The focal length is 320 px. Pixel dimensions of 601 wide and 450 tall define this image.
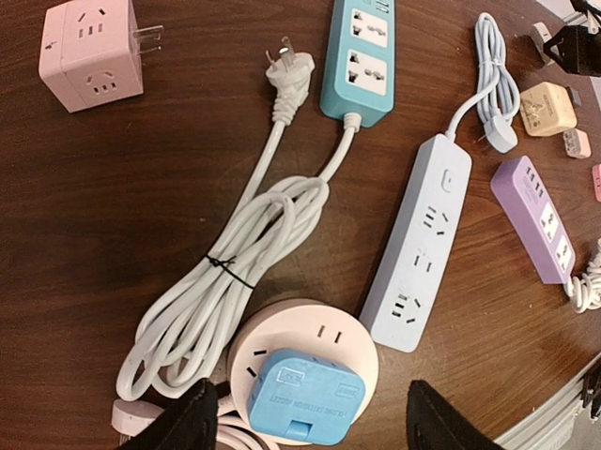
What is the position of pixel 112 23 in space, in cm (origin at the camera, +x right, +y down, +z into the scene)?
(-11.7, -12.6, 13.4)

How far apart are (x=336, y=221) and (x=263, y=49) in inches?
6.00

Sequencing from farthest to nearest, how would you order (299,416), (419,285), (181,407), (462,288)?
1. (462,288)
2. (419,285)
3. (299,416)
4. (181,407)

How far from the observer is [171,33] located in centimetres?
20.2

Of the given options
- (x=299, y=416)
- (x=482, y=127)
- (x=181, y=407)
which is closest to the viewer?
(x=181, y=407)

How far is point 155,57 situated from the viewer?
198mm

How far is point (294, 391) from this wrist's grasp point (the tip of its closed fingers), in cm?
8.1

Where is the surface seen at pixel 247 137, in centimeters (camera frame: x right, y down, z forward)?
(-4.4, -6.9, 21.6)

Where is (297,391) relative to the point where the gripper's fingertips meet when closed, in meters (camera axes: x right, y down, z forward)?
(-0.008, 0.037, 0.072)

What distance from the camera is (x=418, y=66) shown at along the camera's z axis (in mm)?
272

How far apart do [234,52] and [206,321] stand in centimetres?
19.9

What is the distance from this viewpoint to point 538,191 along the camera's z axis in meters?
0.272

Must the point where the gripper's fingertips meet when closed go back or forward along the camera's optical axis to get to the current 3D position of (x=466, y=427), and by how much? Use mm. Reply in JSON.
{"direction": "back", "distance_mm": 32}

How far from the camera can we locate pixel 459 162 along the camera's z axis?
0.240 metres

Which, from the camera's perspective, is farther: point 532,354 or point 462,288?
point 532,354

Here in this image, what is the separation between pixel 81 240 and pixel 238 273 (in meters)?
0.114

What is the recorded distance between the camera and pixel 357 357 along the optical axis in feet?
0.645

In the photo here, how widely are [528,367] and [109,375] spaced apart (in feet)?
1.395

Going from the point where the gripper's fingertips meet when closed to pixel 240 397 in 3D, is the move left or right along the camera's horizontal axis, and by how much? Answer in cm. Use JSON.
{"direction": "left", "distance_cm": 4.2}

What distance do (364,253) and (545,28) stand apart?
0.529 meters

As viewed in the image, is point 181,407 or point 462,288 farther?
point 462,288

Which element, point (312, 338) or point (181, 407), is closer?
point (181, 407)

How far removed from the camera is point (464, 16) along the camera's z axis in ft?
1.019

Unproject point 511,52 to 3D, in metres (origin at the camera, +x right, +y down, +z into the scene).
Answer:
(0.291, -0.261, 0.336)

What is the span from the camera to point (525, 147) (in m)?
0.317

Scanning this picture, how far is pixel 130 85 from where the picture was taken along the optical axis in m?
0.175

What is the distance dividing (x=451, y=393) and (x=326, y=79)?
0.299 meters
